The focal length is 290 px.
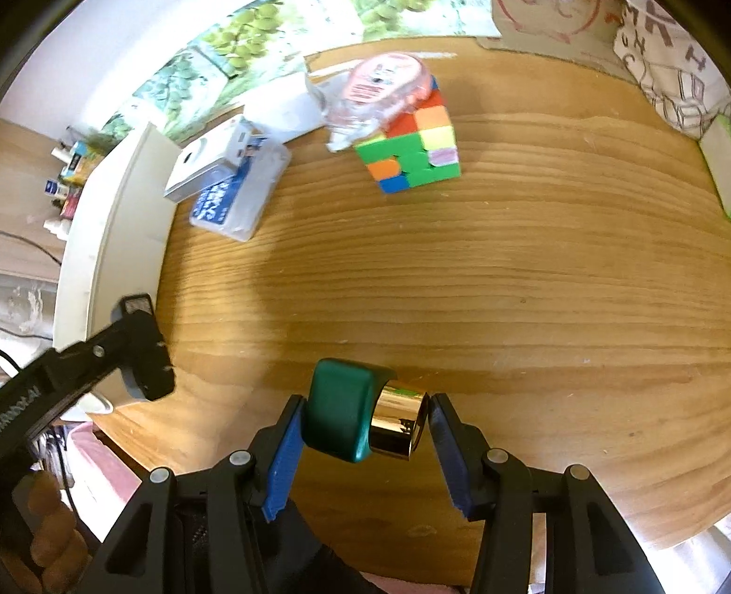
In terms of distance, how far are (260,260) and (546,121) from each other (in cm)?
25.5

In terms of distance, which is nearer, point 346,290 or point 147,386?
point 147,386

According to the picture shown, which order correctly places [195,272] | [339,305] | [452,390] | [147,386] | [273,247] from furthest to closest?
[195,272]
[273,247]
[339,305]
[452,390]
[147,386]

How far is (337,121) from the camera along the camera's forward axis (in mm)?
132

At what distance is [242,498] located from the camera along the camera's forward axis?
57 millimetres

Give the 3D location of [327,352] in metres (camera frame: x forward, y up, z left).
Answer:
(0.187, -0.036, 0.025)

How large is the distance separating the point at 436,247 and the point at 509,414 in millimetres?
112

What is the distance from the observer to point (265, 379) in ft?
0.650

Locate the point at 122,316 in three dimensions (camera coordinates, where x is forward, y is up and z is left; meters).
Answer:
(0.112, -0.006, 0.128)

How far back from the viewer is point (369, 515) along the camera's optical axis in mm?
158

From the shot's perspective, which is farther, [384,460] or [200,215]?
[200,215]

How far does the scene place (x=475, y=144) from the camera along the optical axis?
0.589 ft

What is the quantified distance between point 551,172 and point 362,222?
14.1 centimetres

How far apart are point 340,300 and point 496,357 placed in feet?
0.342

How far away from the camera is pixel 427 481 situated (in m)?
0.152

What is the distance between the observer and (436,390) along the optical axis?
6.36 inches

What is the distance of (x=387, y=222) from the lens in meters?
0.189

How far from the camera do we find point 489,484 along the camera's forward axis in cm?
6.1

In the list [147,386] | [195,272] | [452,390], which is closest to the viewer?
[147,386]

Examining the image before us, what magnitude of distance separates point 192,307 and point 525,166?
29.8 cm

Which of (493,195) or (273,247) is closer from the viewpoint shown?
(493,195)

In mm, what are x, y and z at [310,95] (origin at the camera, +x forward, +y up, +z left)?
(183, 158, 43)

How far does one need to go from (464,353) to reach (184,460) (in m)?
0.281
